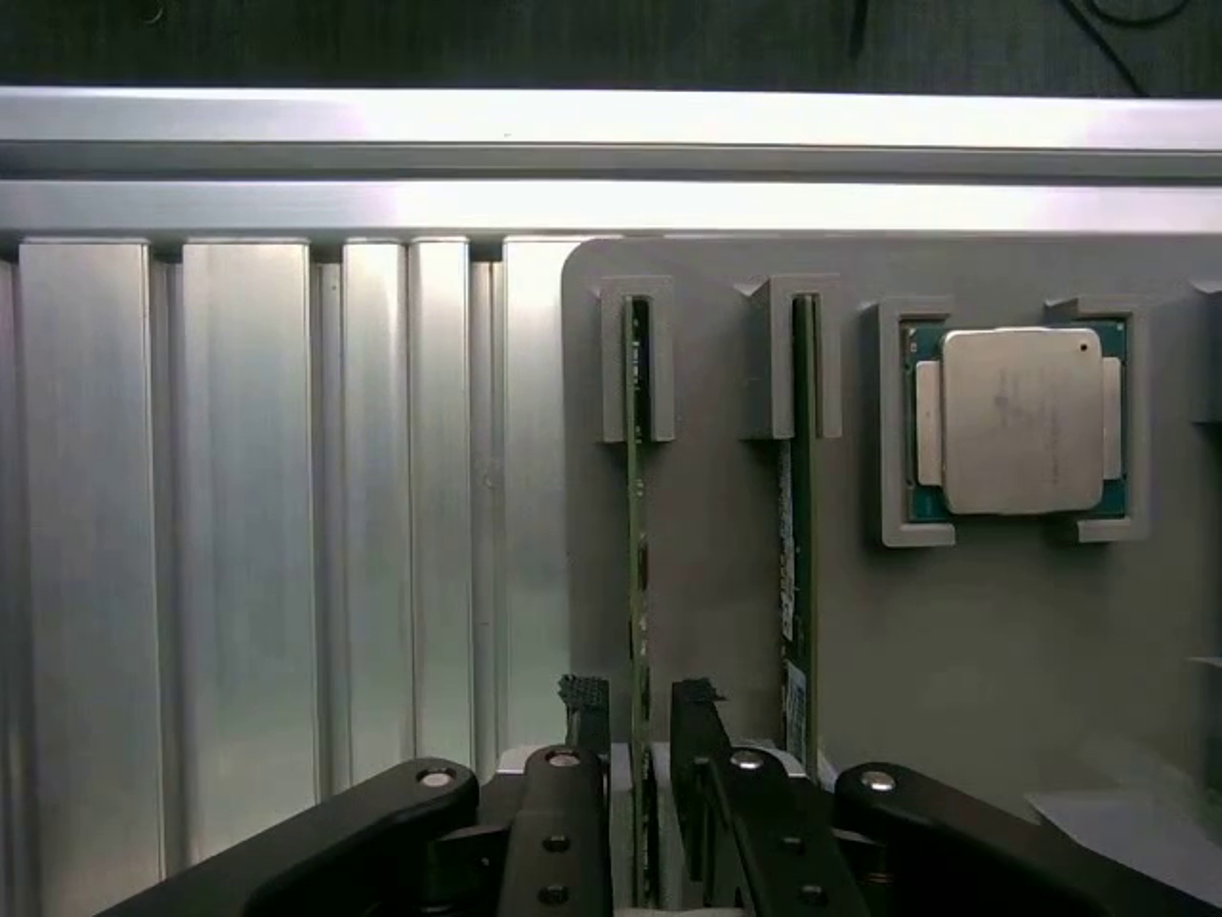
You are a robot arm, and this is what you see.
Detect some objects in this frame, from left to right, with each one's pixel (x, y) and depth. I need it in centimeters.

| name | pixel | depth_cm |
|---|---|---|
| gray plastic holder | [613, 293] | 16.3 |
| gray plastic holder | [770, 323] | 16.3 |
| gray plastic holder | [896, 530] | 17.5 |
| gray plastic holder | [1131, 312] | 17.5 |

